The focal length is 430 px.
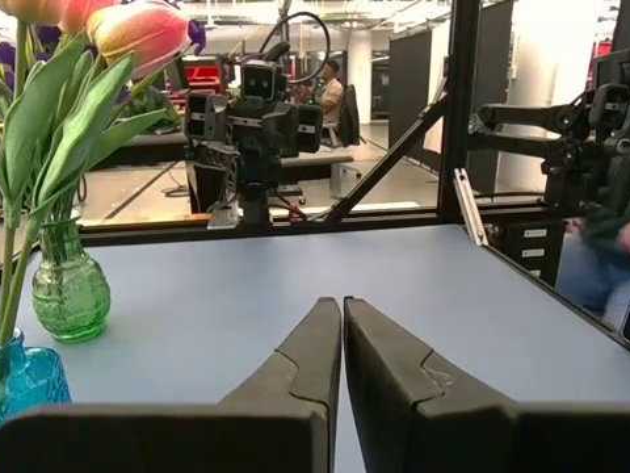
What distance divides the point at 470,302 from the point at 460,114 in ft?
1.25

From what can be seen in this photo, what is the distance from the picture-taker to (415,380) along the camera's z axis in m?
0.06

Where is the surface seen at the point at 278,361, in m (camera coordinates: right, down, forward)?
(-0.006, 0.021, 0.070)

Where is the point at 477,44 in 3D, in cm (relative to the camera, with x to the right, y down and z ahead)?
(26.8, -31.9, 71.1)

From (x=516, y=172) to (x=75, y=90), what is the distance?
12.800 ft

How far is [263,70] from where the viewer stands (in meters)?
0.57

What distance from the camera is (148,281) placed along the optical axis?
1.912 ft

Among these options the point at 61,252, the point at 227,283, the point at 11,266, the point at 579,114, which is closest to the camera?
the point at 11,266

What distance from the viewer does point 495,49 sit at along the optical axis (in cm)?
327.6

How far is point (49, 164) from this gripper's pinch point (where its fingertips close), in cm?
21.1

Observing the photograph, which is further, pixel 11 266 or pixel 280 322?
pixel 280 322

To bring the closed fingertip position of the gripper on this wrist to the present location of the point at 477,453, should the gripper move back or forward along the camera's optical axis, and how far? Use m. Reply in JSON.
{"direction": "back", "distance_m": 0.069}

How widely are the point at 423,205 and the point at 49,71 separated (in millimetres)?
743

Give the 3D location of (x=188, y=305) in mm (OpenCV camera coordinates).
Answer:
(-156, 85, 516)

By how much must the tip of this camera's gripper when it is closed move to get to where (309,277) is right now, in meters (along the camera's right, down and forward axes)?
(-0.016, 0.037, 0.476)

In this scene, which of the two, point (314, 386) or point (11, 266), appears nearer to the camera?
point (314, 386)

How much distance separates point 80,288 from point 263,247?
0.31 meters

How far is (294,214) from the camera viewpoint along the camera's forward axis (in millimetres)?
802

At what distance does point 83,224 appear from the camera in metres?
0.80

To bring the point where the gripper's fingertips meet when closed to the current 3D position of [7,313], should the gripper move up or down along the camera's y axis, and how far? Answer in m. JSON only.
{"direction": "down", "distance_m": 0.025}

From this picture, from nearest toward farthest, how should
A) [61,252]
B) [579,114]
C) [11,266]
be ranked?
[11,266] < [61,252] < [579,114]

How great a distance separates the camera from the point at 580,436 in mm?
36

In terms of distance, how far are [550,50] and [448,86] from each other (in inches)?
128.58

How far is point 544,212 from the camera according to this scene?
840 mm

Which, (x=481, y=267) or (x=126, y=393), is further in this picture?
(x=481, y=267)

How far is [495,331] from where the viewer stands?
0.46 m

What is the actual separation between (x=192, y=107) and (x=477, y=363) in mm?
464
